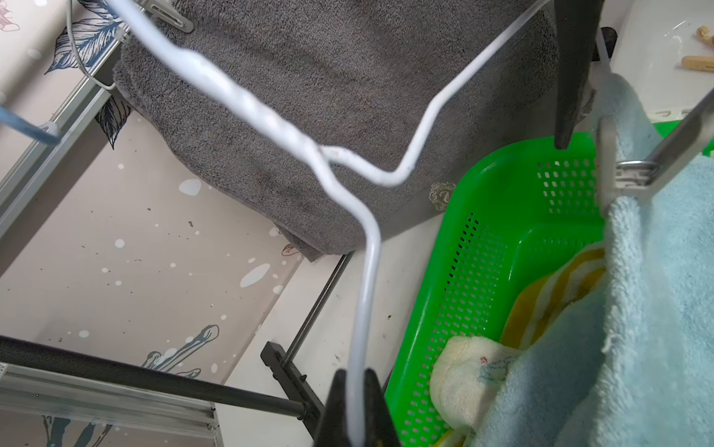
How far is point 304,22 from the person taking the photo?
279mm

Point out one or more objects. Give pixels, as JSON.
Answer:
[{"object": "white hanger", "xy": [371, 270]}]

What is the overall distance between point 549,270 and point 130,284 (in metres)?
0.616

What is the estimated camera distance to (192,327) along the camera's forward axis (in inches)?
23.75

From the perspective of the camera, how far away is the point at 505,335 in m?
0.309

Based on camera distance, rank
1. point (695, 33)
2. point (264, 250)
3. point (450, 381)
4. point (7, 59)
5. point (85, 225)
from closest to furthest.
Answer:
point (450, 381) < point (695, 33) < point (7, 59) < point (85, 225) < point (264, 250)

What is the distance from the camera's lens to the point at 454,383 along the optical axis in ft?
0.836

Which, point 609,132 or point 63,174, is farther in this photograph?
point 63,174

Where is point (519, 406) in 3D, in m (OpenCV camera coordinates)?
(0.097, 0.101, 0.193)

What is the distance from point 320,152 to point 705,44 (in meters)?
0.467

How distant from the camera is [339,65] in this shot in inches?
12.15

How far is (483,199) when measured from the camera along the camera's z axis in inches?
12.83

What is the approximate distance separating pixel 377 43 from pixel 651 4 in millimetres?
306

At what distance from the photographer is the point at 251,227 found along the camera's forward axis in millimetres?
615

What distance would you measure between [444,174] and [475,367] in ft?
0.706

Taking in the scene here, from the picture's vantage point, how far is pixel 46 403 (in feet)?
1.559

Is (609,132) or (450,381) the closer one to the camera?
(609,132)

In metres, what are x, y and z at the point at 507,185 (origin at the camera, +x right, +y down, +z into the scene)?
(0.155, -0.038, 0.321)
